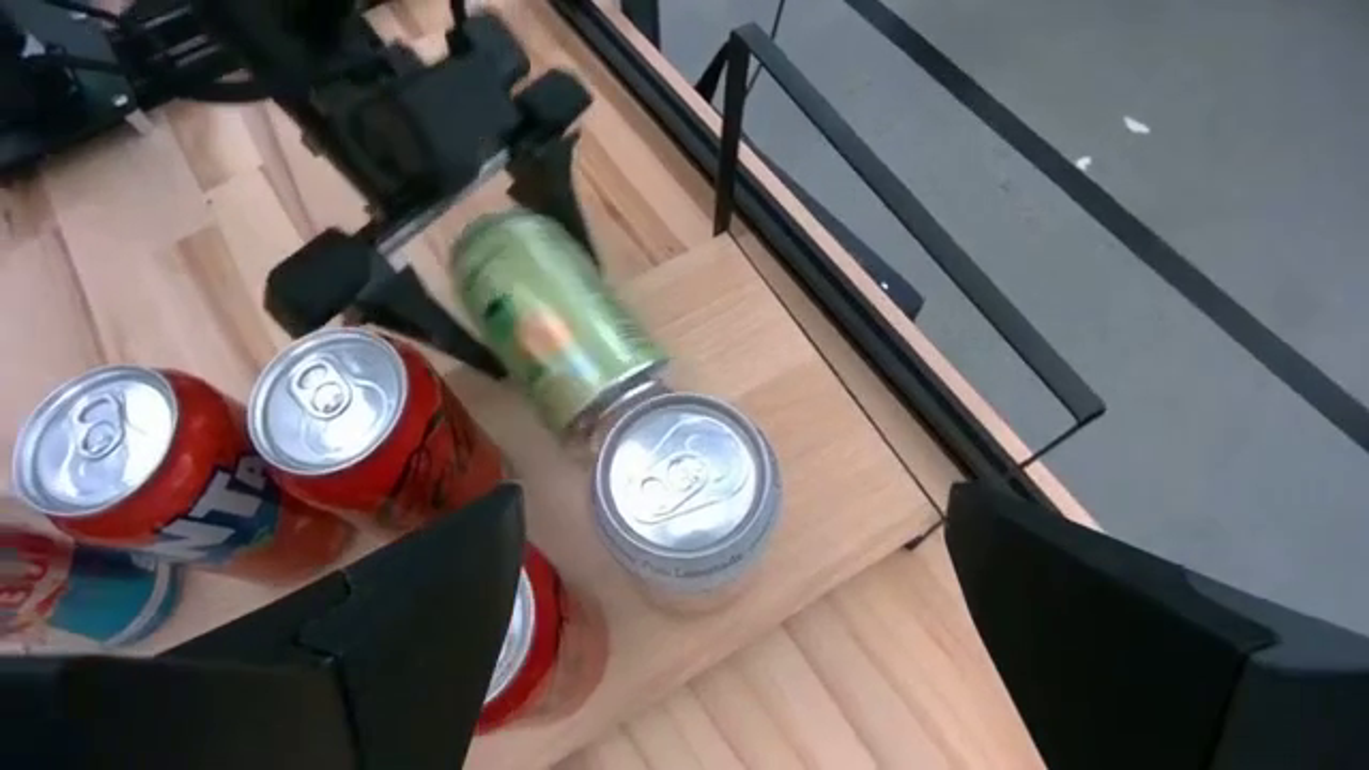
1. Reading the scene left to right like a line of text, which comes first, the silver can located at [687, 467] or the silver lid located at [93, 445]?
the silver lid
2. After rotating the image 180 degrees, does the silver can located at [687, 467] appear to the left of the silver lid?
yes
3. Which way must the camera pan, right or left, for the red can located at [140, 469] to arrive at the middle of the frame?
left
